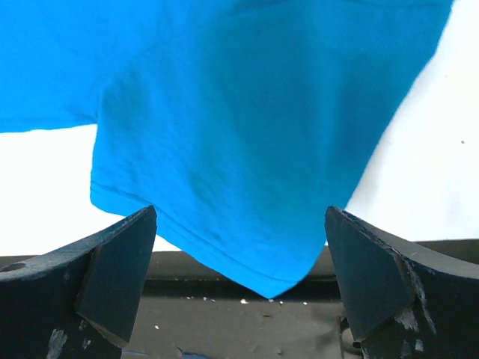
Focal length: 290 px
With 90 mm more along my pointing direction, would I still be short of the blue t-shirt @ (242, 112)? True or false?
False.
